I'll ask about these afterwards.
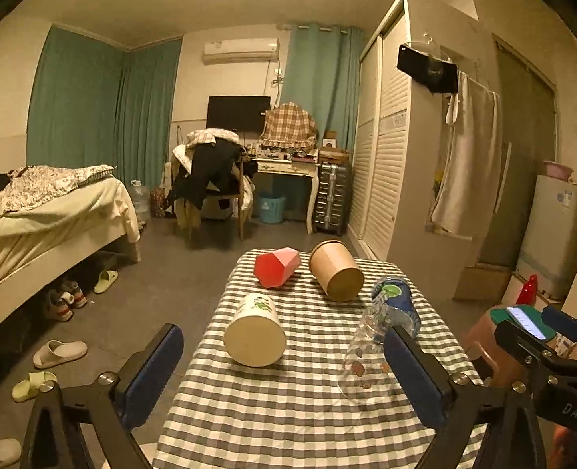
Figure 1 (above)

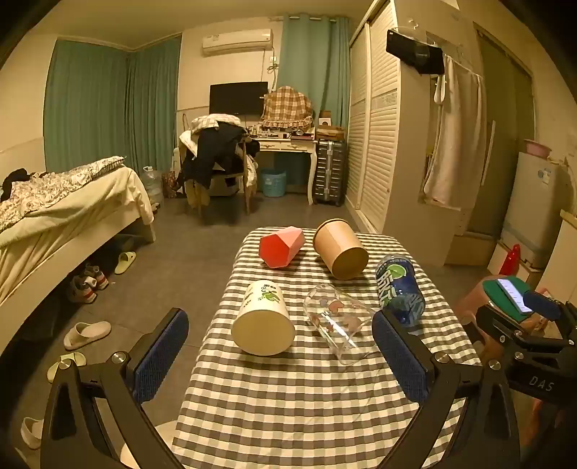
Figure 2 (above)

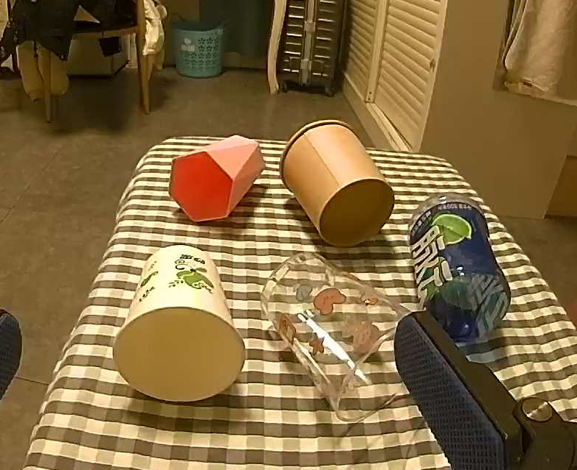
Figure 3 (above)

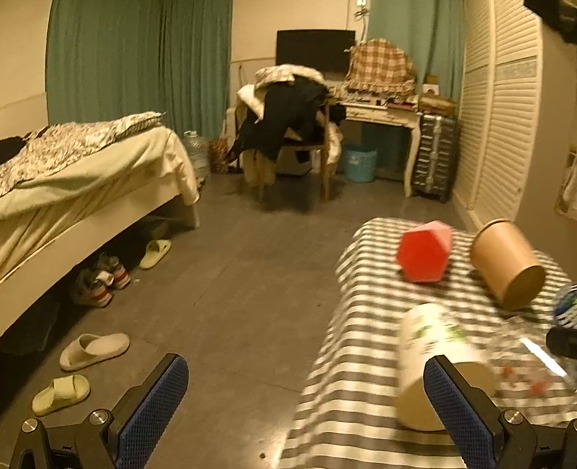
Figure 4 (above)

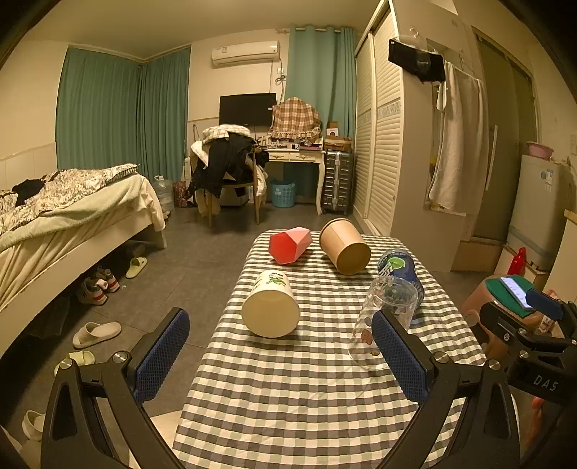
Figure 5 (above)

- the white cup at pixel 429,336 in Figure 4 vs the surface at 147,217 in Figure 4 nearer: the white cup at pixel 429,336 in Figure 4
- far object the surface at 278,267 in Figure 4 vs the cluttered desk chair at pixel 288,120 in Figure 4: the cluttered desk chair at pixel 288,120 in Figure 4
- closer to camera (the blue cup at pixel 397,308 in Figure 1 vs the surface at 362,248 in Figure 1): the blue cup at pixel 397,308 in Figure 1
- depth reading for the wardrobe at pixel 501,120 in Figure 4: 124.7 cm
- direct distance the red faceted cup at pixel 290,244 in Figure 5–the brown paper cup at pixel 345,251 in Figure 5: 10.3 cm
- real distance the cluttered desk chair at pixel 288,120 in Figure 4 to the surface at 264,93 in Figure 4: 24.4 cm
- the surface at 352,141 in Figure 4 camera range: 254.3 cm
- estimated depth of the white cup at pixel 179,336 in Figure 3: 22.8 cm
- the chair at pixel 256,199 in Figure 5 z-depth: 200.3 cm
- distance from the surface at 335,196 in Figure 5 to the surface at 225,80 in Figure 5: 215.6 cm
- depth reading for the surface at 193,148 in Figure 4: 248.7 cm
